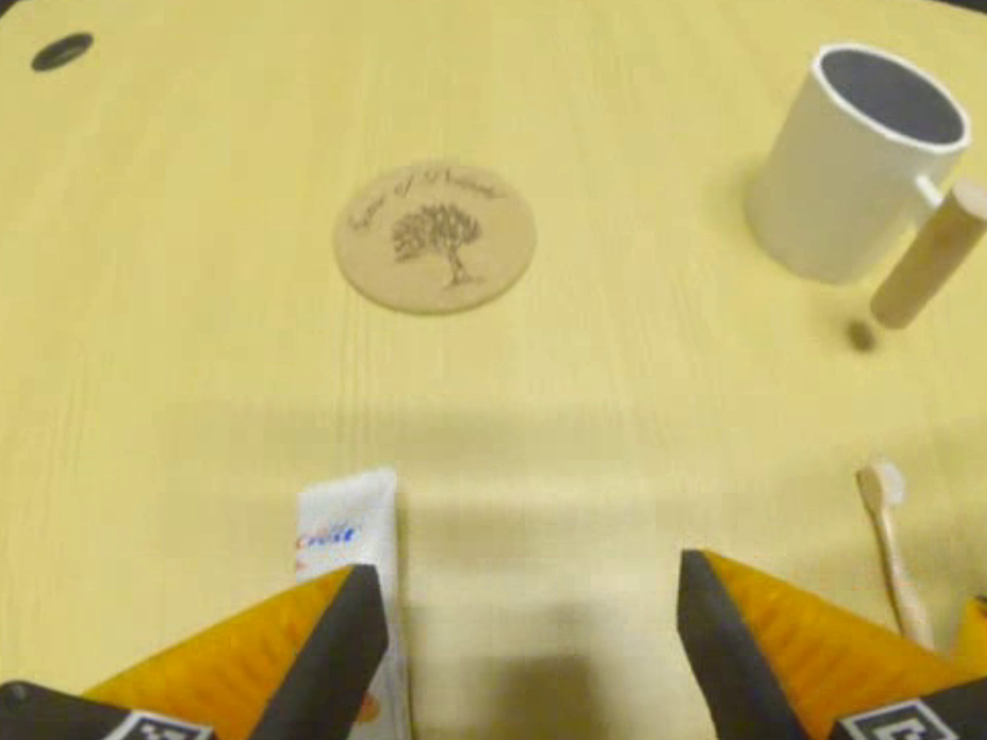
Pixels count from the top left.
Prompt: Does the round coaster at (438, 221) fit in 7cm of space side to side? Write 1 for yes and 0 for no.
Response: 0

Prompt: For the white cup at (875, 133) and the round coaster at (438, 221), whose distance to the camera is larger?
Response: round coaster

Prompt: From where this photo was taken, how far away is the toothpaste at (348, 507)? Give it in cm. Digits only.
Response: 22.4

